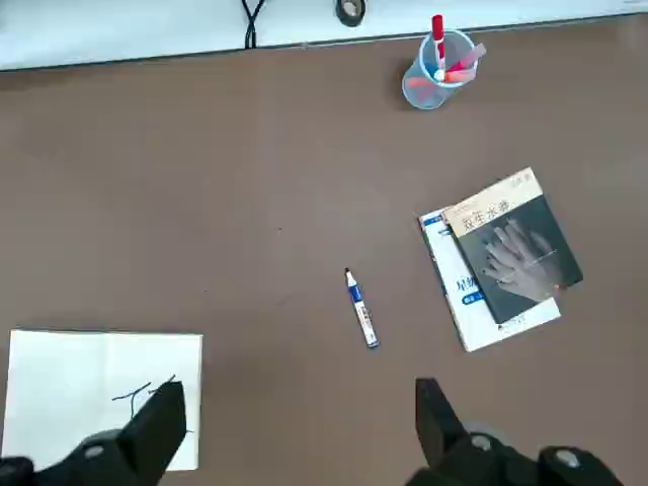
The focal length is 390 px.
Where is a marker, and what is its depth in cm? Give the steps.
Location: (354, 289)
Edges: (346, 268), (374, 348)
Size in the image = sqrt((374 - 346)^2 + (348 - 268)^2) = 85 px
Physical size: about 13.6 cm
Depth = focal length * physical size / size in the image = 390 * 13.6 / 85 = 62.4 cm
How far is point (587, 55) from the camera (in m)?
0.69
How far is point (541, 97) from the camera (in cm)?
68.5
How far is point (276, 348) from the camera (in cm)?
63.4
